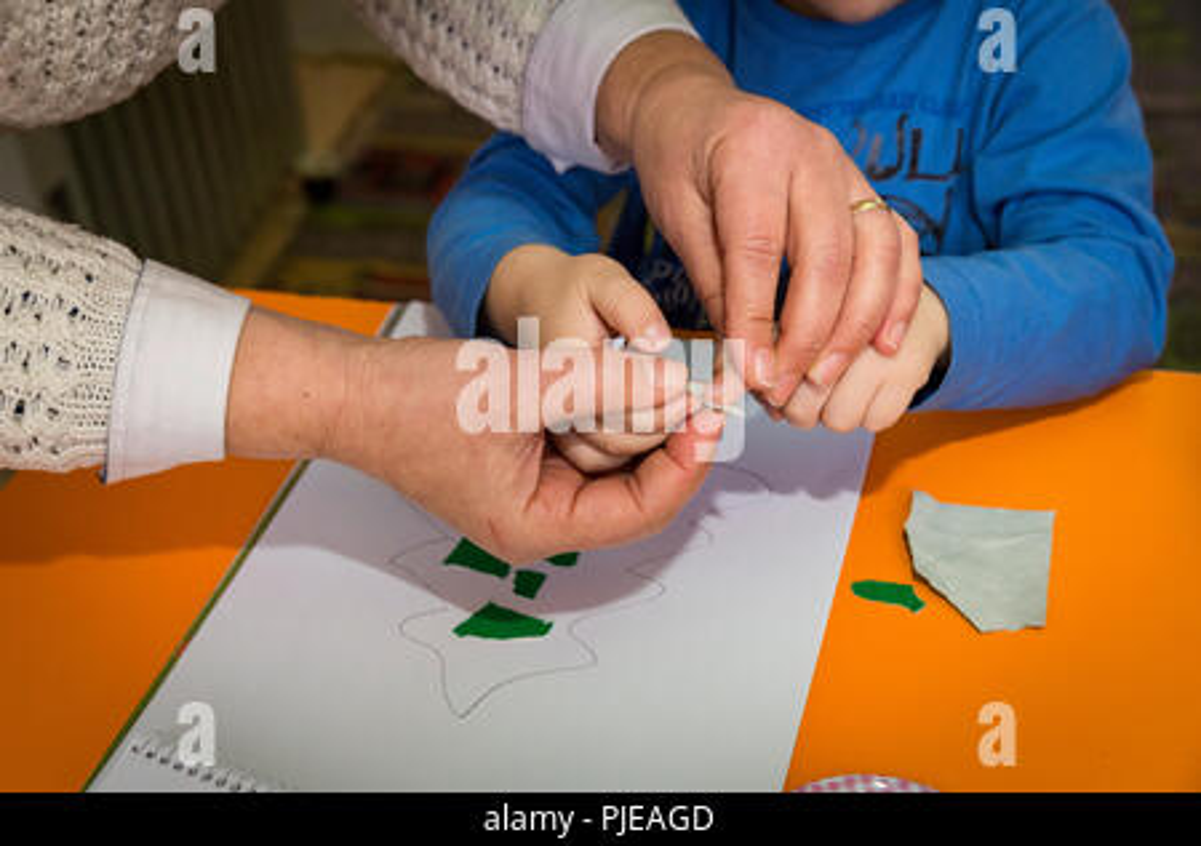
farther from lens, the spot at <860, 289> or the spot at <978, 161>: The spot at <978, 161>
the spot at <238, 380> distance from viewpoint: 69.8 cm
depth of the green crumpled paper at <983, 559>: 77.2 cm
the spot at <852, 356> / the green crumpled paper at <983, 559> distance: 10.4 cm
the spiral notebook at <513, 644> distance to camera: 74.8 cm
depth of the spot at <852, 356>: 77.2 cm
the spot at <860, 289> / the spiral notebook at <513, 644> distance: 20.9 cm
